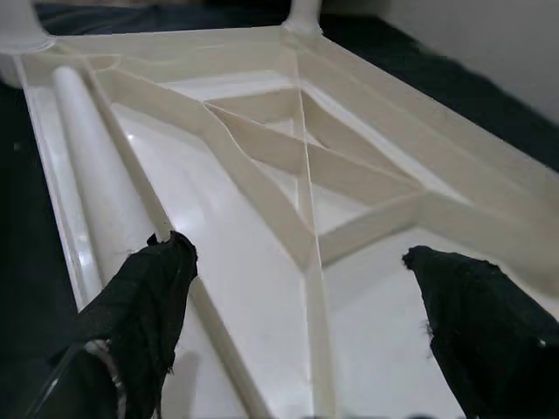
Say how far the surface at column 215, row 357 is from the surface at column 73, row 277. Use a full sentence.
Answer: A straight line from the surface at column 215, row 357 to the surface at column 73, row 277 would be 0.08 metres long.
Is the surface at column 461, row 391 more distant from the camera than 0.2 metres? Yes or no?
Answer: No
For this image, is the camera closer to the surface at column 459, row 138 or not, when compared with the surface at column 327, row 58? Yes or no?
Answer: Yes
What's the depth to the surface at column 271, row 156? Use a full sentence.
Answer: The camera sees the surface at column 271, row 156 at a depth of 0.29 metres.
If you stretched a string from the surface at column 459, row 138 straight to the surface at column 510, row 394, how long would it be? Use a full sentence.
Answer: The distance of the surface at column 459, row 138 from the surface at column 510, row 394 is about 0.30 metres.
Which one's further back, the surface at column 510, row 394 or the surface at column 215, row 357? Use a full sentence.
Answer: Measured from the camera, the farther of the surface at column 510, row 394 and the surface at column 215, row 357 is the surface at column 215, row 357.
I'd like the distance from the camera to the surface at column 73, row 277. Use a full sentence.
Answer: The estimated depth of the surface at column 73, row 277 from the camera is 0.18 metres.
